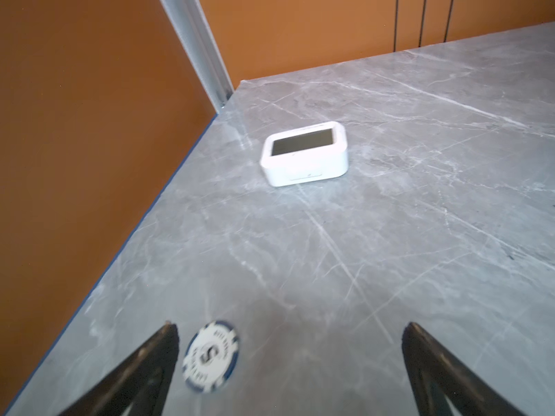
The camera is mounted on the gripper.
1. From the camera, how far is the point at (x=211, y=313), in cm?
Its depth is about 19cm.
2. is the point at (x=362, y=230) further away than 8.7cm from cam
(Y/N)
Y
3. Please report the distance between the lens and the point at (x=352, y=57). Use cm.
Looks like 40cm.
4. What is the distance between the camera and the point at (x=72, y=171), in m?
About 0.28m from the camera.
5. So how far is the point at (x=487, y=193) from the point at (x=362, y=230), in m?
Around 0.10m, point to point.
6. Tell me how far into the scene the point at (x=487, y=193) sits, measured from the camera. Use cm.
Estimated at 17cm.
